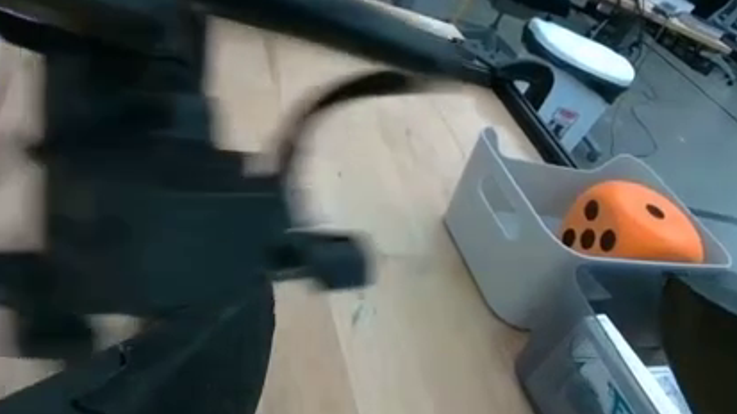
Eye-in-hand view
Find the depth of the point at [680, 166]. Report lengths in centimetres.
I'd estimate 330.6 centimetres.
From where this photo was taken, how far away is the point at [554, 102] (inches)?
Looks like 82.2 inches.
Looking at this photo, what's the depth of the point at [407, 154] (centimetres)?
Maybe 52.3 centimetres.
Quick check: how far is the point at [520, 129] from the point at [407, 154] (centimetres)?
About 20.6 centimetres apart.
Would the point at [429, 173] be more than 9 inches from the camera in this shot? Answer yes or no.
yes
